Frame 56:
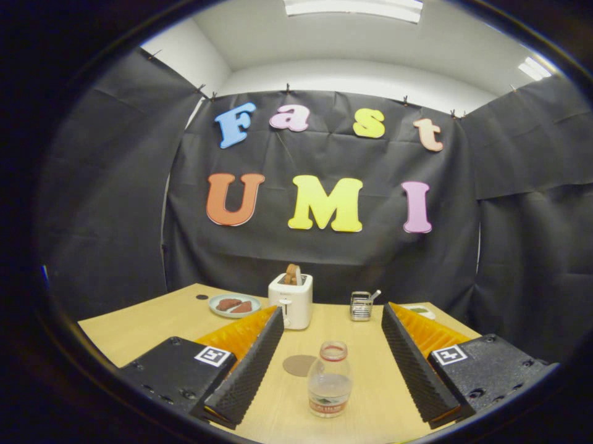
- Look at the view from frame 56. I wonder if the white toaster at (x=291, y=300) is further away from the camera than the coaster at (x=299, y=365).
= yes
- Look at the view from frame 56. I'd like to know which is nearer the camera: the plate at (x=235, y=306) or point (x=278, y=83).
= plate at (x=235, y=306)
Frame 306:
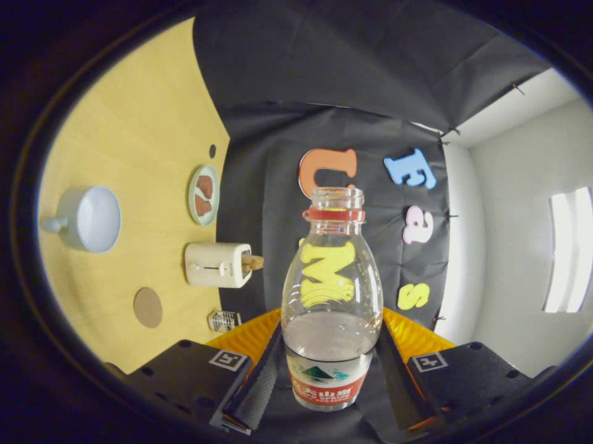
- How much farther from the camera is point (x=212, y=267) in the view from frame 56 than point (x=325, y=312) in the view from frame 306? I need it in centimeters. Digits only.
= 84.0
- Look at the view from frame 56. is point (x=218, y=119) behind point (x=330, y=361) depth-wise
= yes
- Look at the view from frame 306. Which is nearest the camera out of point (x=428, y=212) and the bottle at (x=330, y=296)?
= bottle at (x=330, y=296)
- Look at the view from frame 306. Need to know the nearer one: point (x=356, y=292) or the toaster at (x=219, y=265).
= point (x=356, y=292)
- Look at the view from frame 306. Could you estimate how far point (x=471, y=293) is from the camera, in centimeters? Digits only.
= 113.1
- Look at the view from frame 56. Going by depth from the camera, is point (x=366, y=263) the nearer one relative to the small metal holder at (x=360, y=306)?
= no
